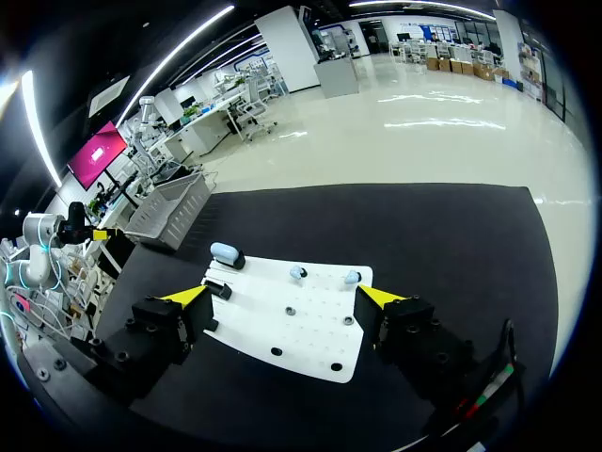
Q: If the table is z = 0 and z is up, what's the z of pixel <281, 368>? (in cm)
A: 0.0cm.
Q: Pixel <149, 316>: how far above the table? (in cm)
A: 21.1cm.
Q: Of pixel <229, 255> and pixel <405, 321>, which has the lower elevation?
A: Pixel <229, 255>.
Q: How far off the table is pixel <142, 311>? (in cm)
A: 21.4cm.
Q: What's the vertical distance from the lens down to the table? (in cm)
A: 25.6cm.
